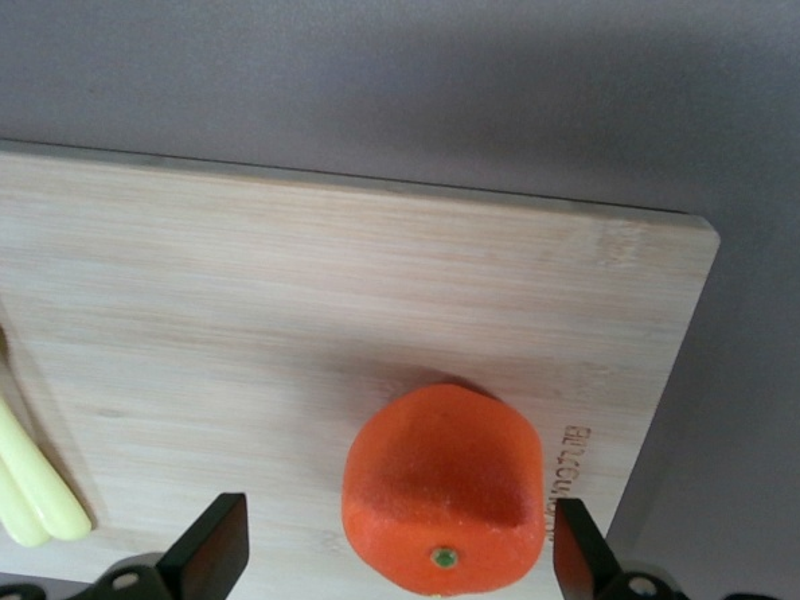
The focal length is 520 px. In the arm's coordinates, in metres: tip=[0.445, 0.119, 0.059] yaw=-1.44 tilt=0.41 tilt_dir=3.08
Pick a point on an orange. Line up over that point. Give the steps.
Orange: pixel (444, 486)
Spot straight below the gripper: (401, 525)
Offset right in the image ≈ 0.014 m
Offset up in the image ≈ 0.015 m
Image right, in the arm's axes = (cos(yaw), sin(yaw)) = (cos(-1.44), sin(-1.44)) = (0.130, -0.991)
Image up, in the arm's axes = (-sin(yaw), cos(yaw)) = (0.991, 0.130)
Move = offset right × image right + offset up × image up = 0.014 × (0.130, -0.991) + 0.015 × (0.991, 0.130) = (0.017, -0.012) m
New position = tip + move = (0.445, 0.119) + (0.017, -0.012) = (0.462, 0.107) m
Distance to move = √(0.017² + (-0.012)²) = 0.021 m
Lined up before moving (within 0.02 m)? 0.021 ≥ 0.02, so no
